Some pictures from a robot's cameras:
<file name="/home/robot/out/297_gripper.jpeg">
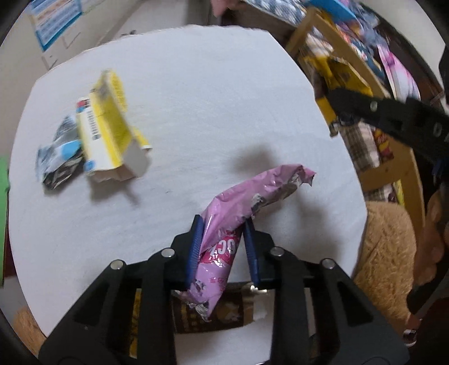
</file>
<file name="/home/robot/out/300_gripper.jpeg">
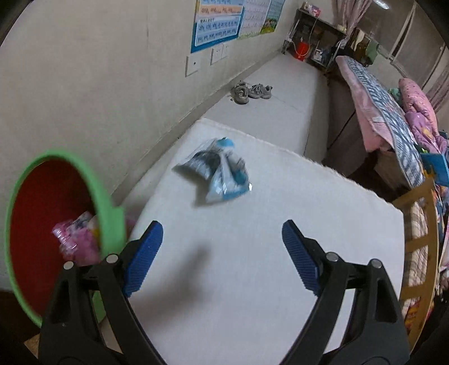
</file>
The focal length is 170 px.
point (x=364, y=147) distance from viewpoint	481 mm.
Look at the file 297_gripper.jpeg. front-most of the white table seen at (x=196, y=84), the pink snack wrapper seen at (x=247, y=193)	The pink snack wrapper.
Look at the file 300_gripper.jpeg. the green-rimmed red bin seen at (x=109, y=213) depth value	149 mm.
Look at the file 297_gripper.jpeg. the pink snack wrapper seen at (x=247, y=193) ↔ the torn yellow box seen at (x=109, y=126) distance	129 mm.
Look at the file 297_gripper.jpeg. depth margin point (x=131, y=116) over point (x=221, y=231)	56 mm.
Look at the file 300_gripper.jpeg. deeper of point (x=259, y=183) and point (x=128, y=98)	Point (x=128, y=98).
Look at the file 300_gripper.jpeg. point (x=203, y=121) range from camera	253 mm.
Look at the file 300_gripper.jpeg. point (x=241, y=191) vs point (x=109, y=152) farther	Point (x=109, y=152).
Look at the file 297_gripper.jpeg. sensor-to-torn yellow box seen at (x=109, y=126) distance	124 mm.
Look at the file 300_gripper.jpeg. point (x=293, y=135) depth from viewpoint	946 mm.
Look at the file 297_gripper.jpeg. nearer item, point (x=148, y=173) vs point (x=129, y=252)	Point (x=129, y=252).
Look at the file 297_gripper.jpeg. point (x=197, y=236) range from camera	97 mm.
